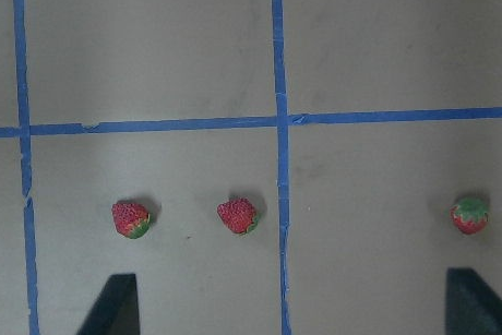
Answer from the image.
the strawberry at 238,214 distance to camera	45.4 centimeters
width of the strawberry at 238,214 in scene	2.9 centimeters
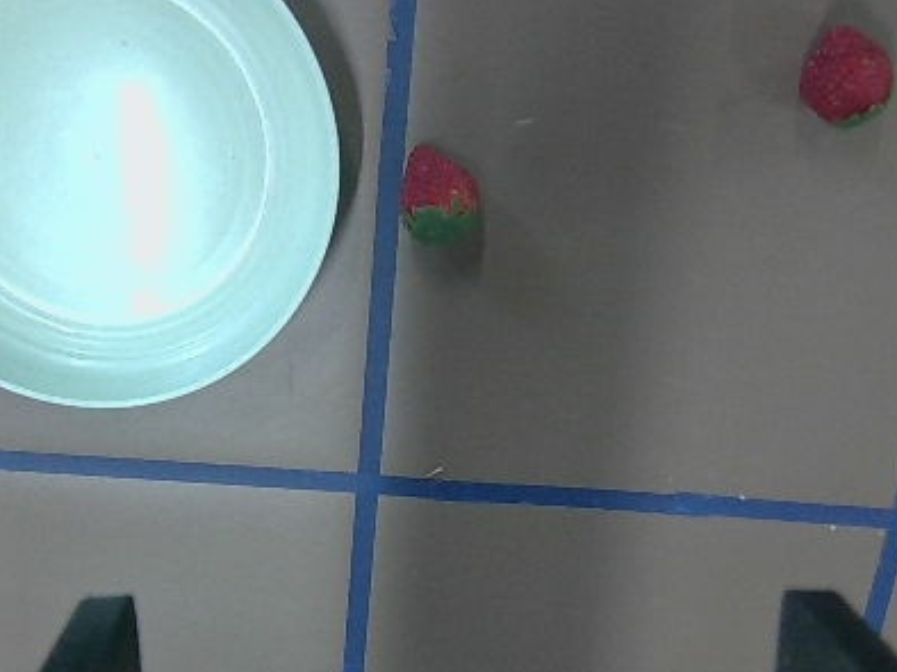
the plate distance to camera	41.7 centimeters
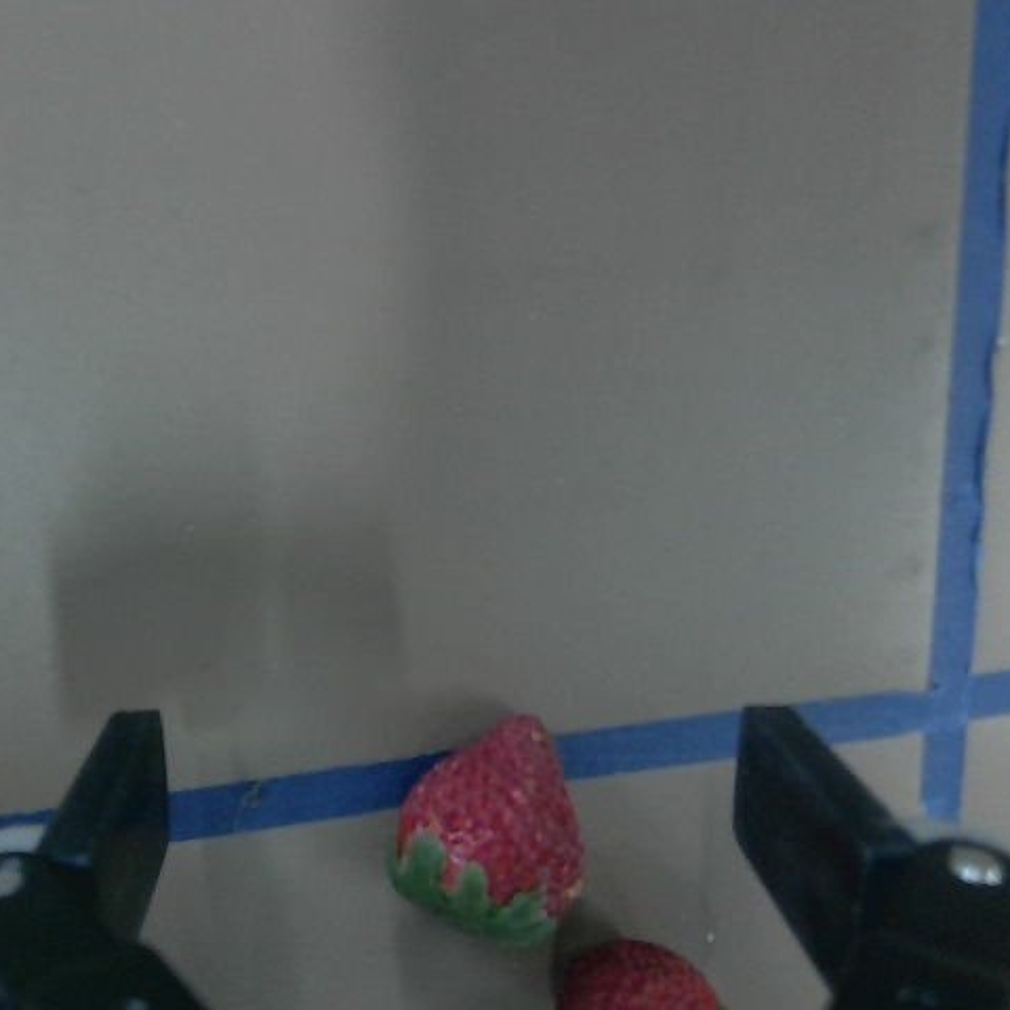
the strawberry at 485,853 distance to camera	15.4 centimeters
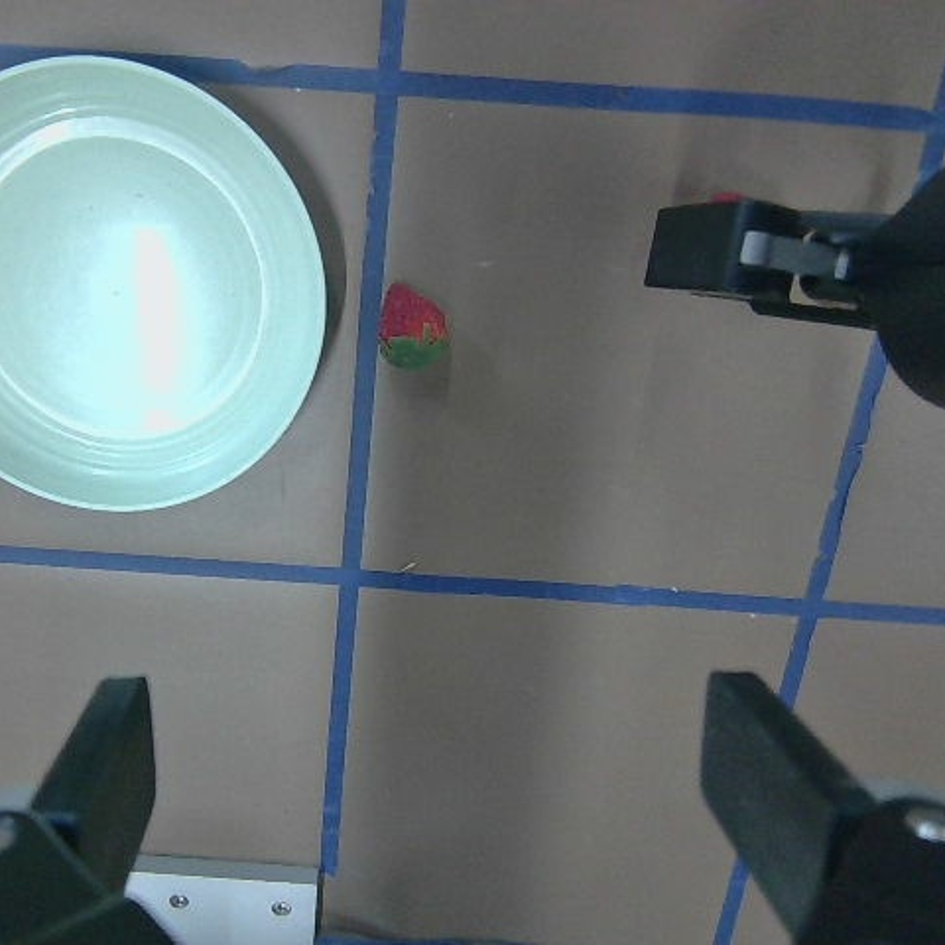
the plate distance to camera	41.5 centimeters
